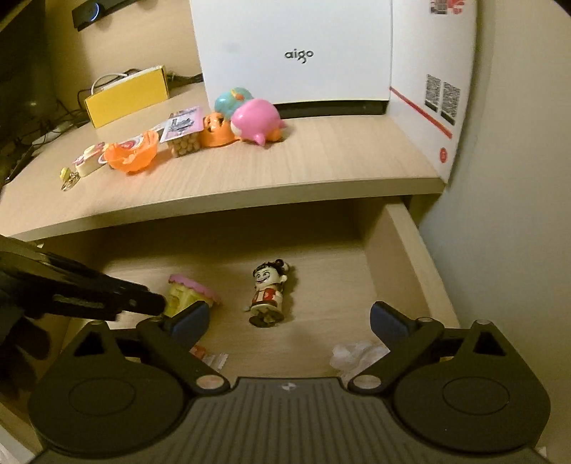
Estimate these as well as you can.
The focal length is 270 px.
Operator: Could you check if the point at column 193, row 250 is closer to the camera than 0.6 m? (yes/no)
Robot: yes
Operator: Which is closer to the camera if you compare the point at column 180, row 352 and the point at column 121, row 216? Answer in a sentence.
Robot: Of the point at column 180, row 352 and the point at column 121, row 216, the one in front from the camera's view is the point at column 180, row 352.
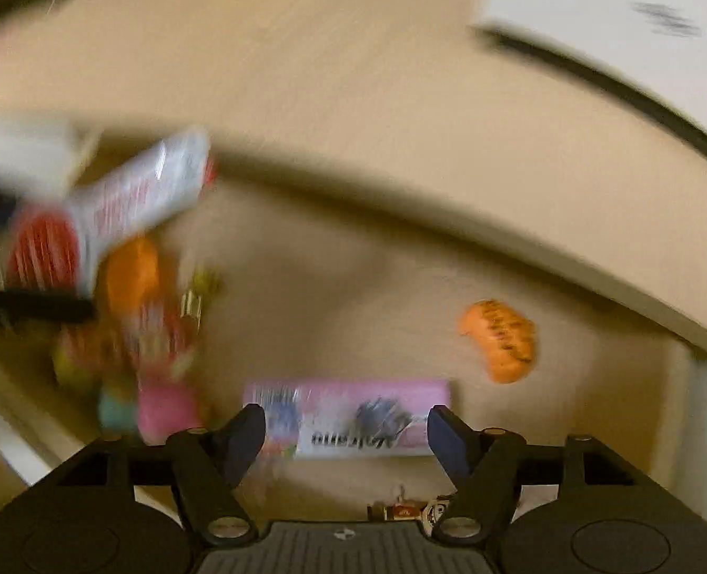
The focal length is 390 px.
Operator: Could you check if the point at column 367, row 84 is closer to the camera than 0.5 m? (yes/no)
Robot: yes
Operator: Which is closer to the camera if you compare the point at column 390, row 101 and the point at column 458, row 202? Answer in a sentence.
Robot: Of the point at column 390, row 101 and the point at column 458, row 202, the one in front from the camera's view is the point at column 458, row 202.
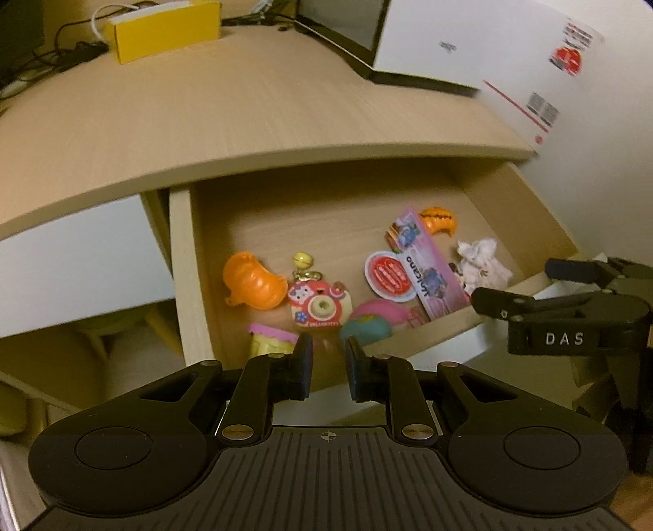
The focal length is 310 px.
Operator: Could you check if the point at column 204, row 442 is closer to the camera than 0.08 m? (yes/no)
Robot: yes
Operator: Which is closer to the camera if you compare the point at column 106, row 53 and the point at column 207, row 137? Answer in a sentence.
Robot: Of the point at column 106, row 53 and the point at column 207, row 137, the one in front from the camera's view is the point at column 207, row 137.
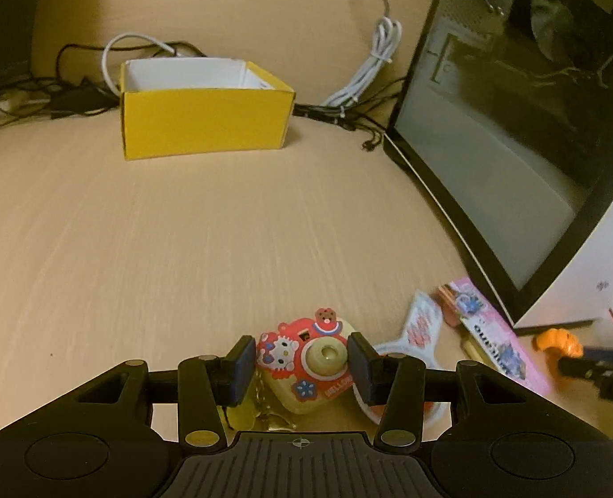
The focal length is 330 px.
Operator: Could you check if the point at column 395, row 211 is closer to the camera than 0.86 m? (yes/no)
Robot: yes
Operator: Which is closer to the camera if you compare the point at column 361, row 113 and the point at column 408, row 21? Answer in a sentence.
Robot: Of the point at column 361, row 113 and the point at column 408, row 21, the one in front from the camera's view is the point at column 408, row 21.
